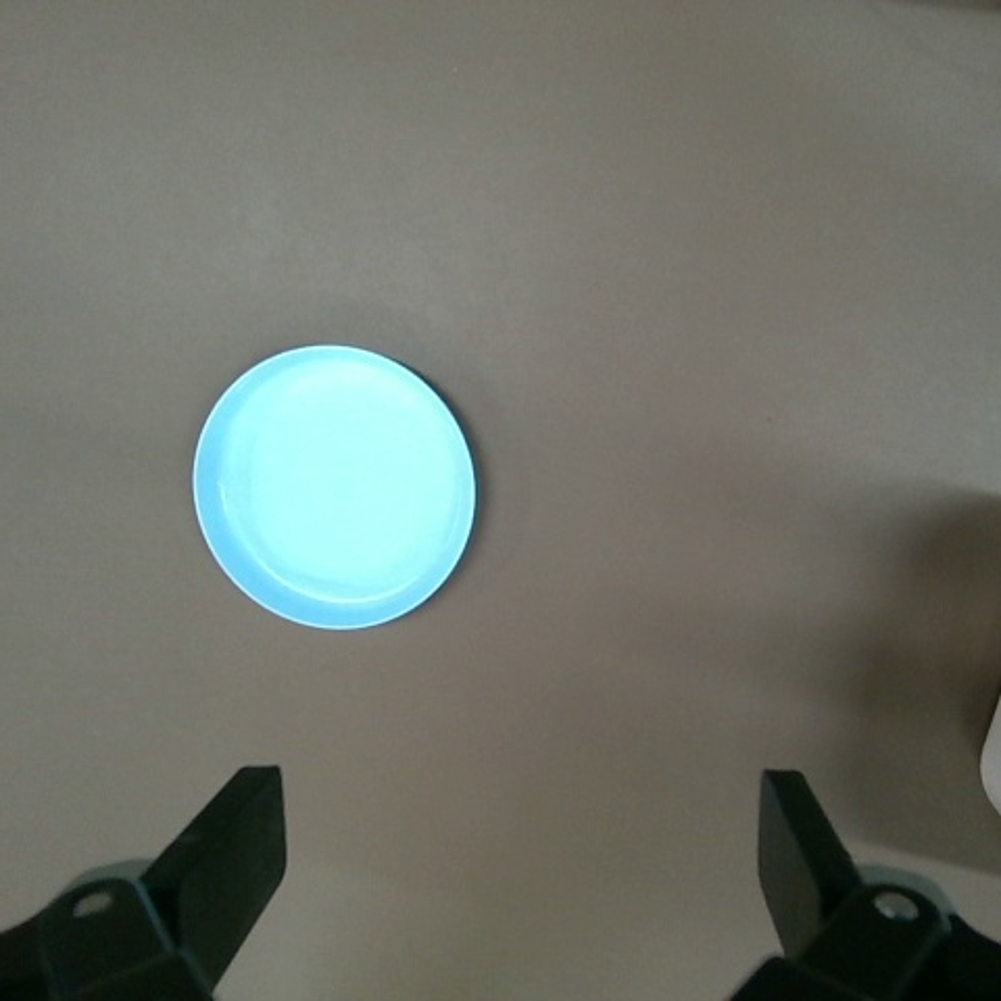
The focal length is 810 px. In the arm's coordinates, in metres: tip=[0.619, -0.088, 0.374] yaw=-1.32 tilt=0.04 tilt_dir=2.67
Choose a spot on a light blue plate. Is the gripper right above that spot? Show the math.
Light blue plate: pixel (336, 484)
Where the gripper would land: (571, 535)
Gap right in the image ≈ -0.156 m
Gap up in the image ≈ 0.037 m
Image right, in the arm's axes = (cos(yaw), sin(yaw)) = (cos(-1.32), sin(-1.32)) = (0.248, -0.969)
Image up, in the arm's axes = (-sin(yaw), cos(yaw)) = (0.969, 0.248)
Move = gap right × image right + gap up × image up = -0.156 × (0.248, -0.969) + 0.037 × (0.969, 0.248) = (-0.003, 0.160) m
Target = tip + move = (0.619, -0.088) + (-0.003, 0.160) = (0.616, 0.072) m
Length of the move = √((-0.003)² + 0.160²) = 0.160 m
Lined up (within 0.02 m)? 0.160 ≥ 0.02, so no
